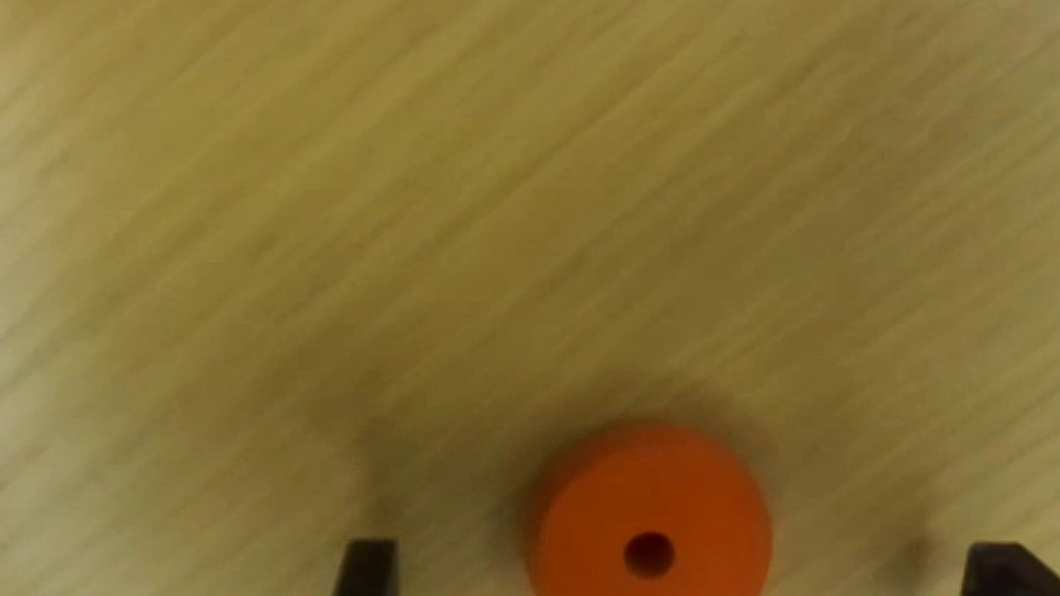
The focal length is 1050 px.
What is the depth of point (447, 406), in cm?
15.7
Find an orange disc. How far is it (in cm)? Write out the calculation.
Location: (648, 546)
Edges: (528, 540), (771, 540)
Span in the image = 771 - 528 = 243 px
Physical span ≈ 3.6 cm
Depth = focal length × physical span / span in the image = 1050 × 3.6 / 243 = 15.6 cm
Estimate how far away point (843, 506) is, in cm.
16.5
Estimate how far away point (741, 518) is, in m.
0.154
